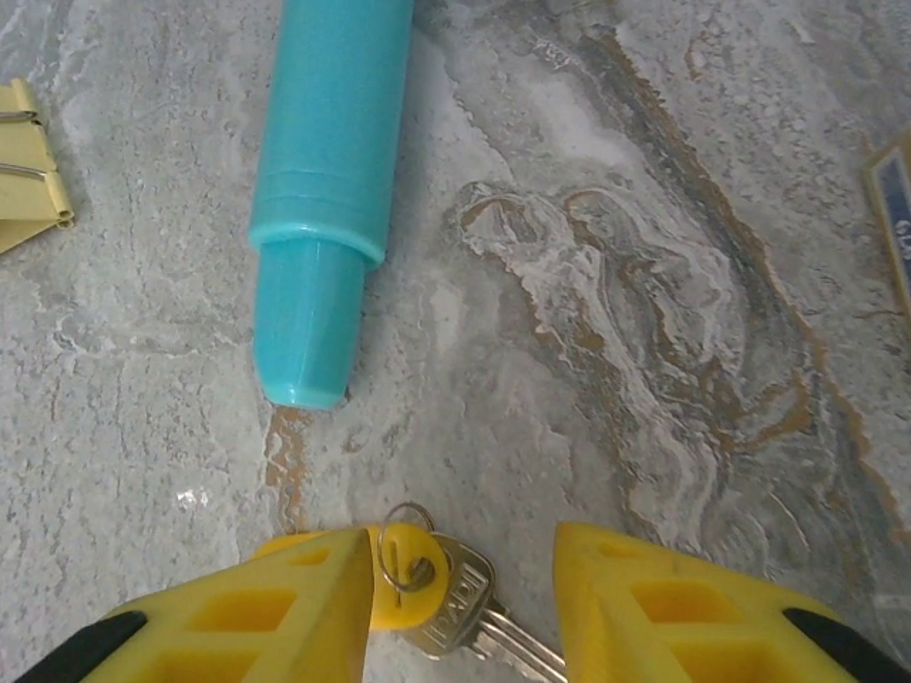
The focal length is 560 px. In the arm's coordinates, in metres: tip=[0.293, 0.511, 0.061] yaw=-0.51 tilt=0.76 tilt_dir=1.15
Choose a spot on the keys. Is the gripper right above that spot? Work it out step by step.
Keys: at (456, 609)
Spot straight below the gripper: (476, 544)
Gap right in the picture: about -0.005 m
Gap up in the picture: about -0.014 m
Picture right, in the arm's axes = (cos(yaw), sin(yaw)) = (cos(-0.51), sin(-0.51)) = (0.873, -0.488)
Picture up, in the arm's axes = (-sin(yaw), cos(yaw)) = (0.488, 0.873)
Move = gap right * picture right + gap up * picture up = -0.005 * (0.873, -0.488) + (-0.014) * (0.488, 0.873) = (-0.011, -0.010) m
Goal = tip + move = (0.293, 0.511) + (-0.011, -0.010) = (0.282, 0.501) m
Length of the move = sqrt((-0.011)^2 + (-0.010)^2) = 0.015 m
Lined up (within 0.02 m)? 0.015 < 0.02, so yes
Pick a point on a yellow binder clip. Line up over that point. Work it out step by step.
Yellow binder clip: at (29, 168)
Spot straight below the gripper: (476, 544)
Gap right in the picture: about -0.124 m
Gap up in the picture: about 0.103 m
Picture right, in the arm's axes = (cos(yaw), sin(yaw)) = (cos(-0.51), sin(-0.51)) = (0.873, -0.488)
Picture up, in the arm's axes = (-sin(yaw), cos(yaw)) = (0.488, 0.873)
Move = gap right * picture right + gap up * picture up = -0.124 * (0.873, -0.488) + 0.103 * (0.488, 0.873) = (-0.058, 0.150) m
Goal = tip + move = (0.293, 0.511) + (-0.058, 0.150) = (0.235, 0.661) m
Length of the move = sqrt((-0.058)^2 + 0.150^2) = 0.161 m
Lined up before the move (within 0.02 m)? 0.161 >= 0.02, so no
